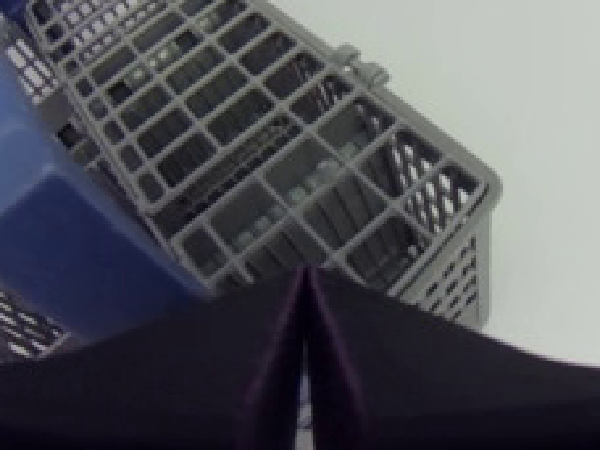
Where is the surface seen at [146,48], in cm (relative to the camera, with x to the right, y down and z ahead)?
(-5.6, -6.2, 20.3)

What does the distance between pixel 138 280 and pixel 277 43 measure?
0.13m

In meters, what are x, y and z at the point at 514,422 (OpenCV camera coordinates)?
(0.015, 0.015, 0.040)

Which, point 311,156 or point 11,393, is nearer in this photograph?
point 11,393

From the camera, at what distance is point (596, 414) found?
4.0 centimetres

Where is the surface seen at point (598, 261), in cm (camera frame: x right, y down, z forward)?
(12.8, 2.0, 23.7)

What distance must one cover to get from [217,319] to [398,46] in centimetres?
27.9

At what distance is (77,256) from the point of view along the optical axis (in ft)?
0.22

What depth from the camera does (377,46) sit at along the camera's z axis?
1.071 feet

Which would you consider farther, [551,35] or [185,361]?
[551,35]

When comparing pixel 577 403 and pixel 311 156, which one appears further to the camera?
pixel 311 156

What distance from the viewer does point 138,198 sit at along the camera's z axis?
0.548ft

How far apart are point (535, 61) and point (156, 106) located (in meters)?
0.21

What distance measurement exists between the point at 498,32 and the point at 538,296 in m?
0.15

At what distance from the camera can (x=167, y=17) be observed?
206mm

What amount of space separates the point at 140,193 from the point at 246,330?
106mm

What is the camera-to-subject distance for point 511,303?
243 millimetres

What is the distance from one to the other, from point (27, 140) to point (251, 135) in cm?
11.1

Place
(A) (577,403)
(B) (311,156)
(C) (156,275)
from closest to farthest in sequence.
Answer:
(A) (577,403)
(C) (156,275)
(B) (311,156)

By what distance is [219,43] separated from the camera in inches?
7.46

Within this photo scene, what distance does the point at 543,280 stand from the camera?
0.794 ft

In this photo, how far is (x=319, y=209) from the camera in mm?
163

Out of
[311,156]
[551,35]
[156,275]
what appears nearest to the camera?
[156,275]
